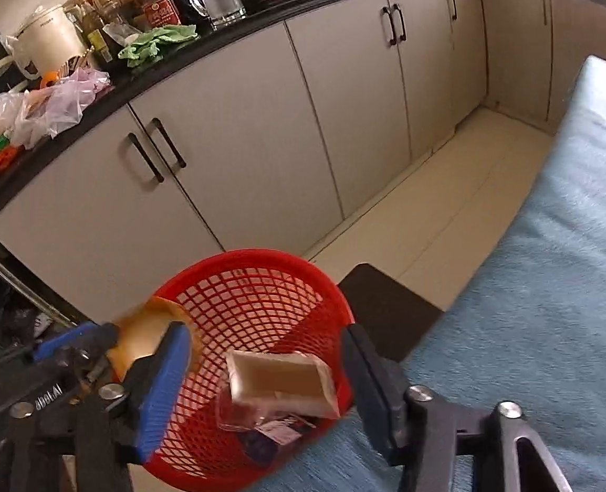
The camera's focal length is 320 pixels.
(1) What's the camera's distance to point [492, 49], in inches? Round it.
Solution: 45 in
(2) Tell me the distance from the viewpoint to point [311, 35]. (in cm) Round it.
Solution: 65 cm
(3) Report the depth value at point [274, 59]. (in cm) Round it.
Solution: 63 cm
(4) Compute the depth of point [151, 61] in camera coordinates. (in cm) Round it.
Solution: 51 cm
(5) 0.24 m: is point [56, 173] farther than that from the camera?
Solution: yes
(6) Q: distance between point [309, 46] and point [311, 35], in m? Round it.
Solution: 0.03 m
